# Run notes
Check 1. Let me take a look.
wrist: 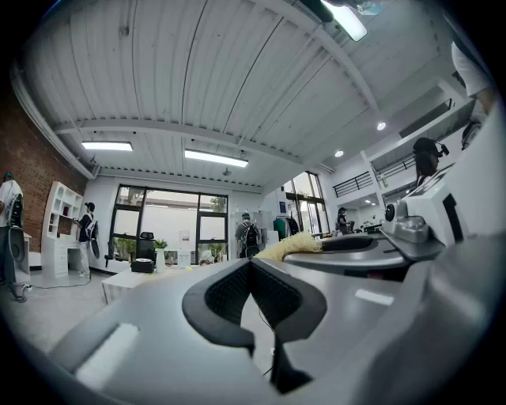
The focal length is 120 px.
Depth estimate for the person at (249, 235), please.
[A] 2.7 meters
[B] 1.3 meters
A
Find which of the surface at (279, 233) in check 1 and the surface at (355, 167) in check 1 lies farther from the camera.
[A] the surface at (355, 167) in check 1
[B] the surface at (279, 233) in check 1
A
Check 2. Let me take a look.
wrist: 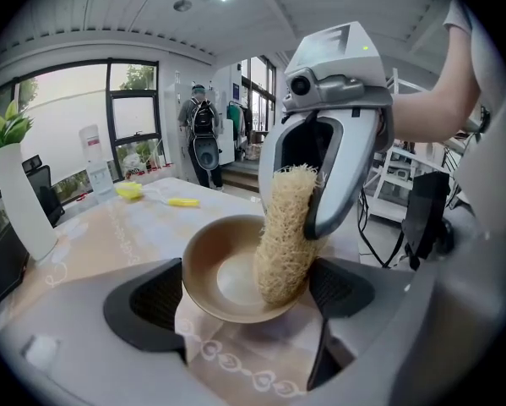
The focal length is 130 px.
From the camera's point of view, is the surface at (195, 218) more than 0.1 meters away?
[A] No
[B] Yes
B
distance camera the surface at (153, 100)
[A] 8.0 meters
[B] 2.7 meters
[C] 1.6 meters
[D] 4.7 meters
C
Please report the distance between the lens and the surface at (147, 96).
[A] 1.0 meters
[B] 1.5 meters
B
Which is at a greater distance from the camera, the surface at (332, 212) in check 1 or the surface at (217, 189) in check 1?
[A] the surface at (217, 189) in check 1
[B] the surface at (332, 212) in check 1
B
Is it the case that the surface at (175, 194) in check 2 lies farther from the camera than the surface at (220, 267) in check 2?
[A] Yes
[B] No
A
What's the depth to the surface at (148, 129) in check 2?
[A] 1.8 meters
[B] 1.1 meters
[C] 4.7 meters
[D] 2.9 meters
A
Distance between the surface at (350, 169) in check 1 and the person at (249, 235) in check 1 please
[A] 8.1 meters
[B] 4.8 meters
A
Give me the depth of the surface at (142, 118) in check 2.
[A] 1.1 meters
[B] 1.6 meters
B
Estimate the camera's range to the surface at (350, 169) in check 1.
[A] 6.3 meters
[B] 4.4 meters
A
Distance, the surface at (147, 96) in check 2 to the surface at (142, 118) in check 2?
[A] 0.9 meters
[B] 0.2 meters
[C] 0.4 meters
C
